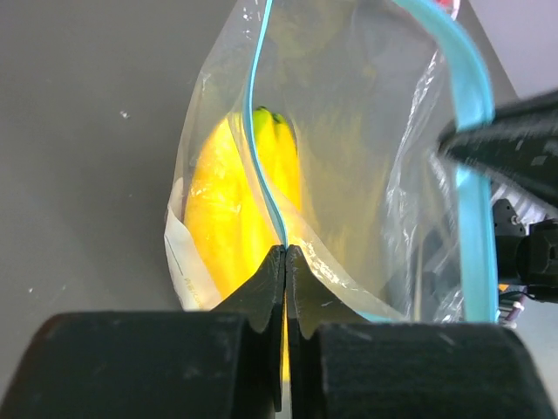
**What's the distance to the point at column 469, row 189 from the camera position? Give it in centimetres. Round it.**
15 cm

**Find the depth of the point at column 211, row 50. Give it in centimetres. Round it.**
33 cm

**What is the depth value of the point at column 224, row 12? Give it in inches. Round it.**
13 in

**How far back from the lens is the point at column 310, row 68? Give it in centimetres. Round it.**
38 cm

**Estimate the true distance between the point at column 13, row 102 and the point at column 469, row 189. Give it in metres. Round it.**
0.32 m

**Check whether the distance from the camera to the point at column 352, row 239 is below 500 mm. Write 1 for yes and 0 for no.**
1

